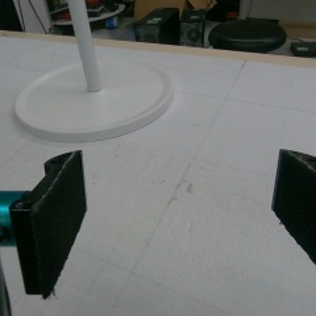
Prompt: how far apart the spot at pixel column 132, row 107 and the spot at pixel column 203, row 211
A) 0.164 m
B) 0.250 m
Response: A

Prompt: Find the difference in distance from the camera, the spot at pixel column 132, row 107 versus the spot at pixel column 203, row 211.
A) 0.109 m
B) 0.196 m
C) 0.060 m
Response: A

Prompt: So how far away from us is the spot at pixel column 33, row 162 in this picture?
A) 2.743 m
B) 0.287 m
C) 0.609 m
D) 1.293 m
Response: B

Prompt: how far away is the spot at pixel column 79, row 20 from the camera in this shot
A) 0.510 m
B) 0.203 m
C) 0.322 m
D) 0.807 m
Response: C

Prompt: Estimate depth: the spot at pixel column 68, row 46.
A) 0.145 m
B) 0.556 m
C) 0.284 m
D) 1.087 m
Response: B

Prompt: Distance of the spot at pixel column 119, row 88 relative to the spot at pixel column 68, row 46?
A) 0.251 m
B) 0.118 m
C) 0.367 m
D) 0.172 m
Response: A

